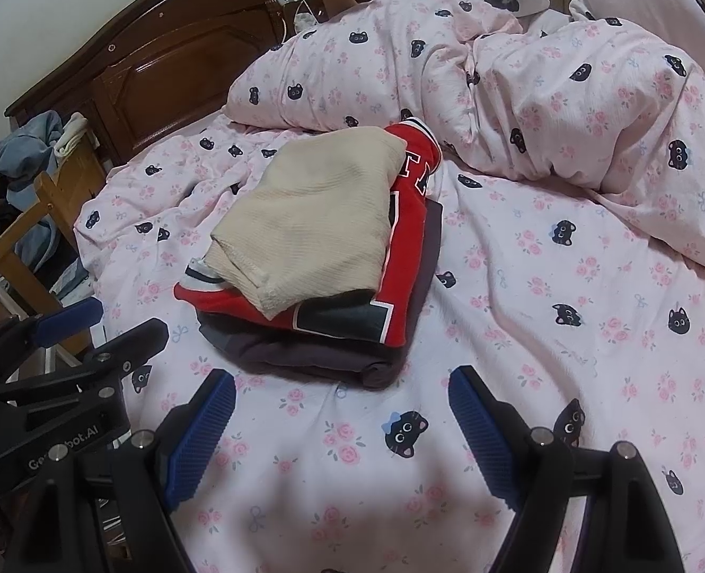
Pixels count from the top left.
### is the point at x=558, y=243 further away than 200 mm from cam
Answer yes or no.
Yes.

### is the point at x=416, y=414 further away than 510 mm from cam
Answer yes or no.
No.

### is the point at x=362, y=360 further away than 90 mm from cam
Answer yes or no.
Yes.

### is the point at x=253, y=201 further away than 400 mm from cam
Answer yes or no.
No.

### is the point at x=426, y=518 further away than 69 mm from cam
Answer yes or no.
Yes.

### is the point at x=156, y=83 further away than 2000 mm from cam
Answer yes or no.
No.

